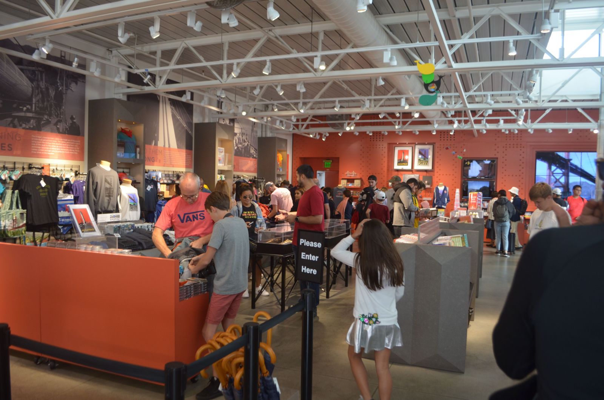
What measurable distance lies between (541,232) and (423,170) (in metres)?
17.2

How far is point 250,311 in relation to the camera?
554 centimetres

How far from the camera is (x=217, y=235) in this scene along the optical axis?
11.2 ft

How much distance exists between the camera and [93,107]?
30.3 feet

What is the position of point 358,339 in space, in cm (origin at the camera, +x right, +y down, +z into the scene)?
(36, 90, 288)

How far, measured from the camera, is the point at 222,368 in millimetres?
2396

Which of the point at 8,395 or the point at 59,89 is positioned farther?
the point at 59,89

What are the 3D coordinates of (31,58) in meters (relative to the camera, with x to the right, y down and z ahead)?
(-4.42, -2.31, 7.32)

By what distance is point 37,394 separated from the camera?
3314mm

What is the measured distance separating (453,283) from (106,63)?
7304 millimetres

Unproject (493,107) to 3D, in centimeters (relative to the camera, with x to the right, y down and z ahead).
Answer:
(462, -223, 1083)

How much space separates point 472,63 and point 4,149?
7.89 m

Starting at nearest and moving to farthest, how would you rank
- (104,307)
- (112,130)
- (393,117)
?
1. (104,307)
2. (112,130)
3. (393,117)

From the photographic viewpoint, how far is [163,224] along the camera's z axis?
13.5ft

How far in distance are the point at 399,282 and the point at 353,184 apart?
51.7 ft

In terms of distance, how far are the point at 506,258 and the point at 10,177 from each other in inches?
409

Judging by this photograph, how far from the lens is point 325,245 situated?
20.4ft

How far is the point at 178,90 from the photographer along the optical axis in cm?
917

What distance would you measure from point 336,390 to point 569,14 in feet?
29.7

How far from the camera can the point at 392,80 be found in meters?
9.71

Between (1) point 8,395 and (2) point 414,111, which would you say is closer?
(1) point 8,395

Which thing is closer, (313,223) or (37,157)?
(313,223)

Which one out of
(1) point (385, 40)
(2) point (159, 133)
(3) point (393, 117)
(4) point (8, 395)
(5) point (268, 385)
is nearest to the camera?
(4) point (8, 395)
